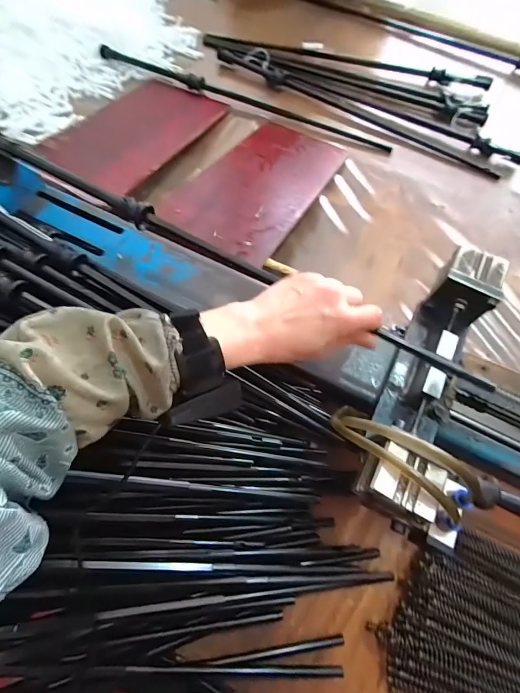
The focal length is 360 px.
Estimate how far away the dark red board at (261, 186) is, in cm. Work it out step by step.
Edges: (294, 130), (205, 242)
True span ≈ 22.2 cm
Span in the image = √((294 − 205)² + (242 − 130)²) = 143 px
Distance from the camera = focal length × true span / span in the image = 360 × 22.2 / 143 = 55.9 cm
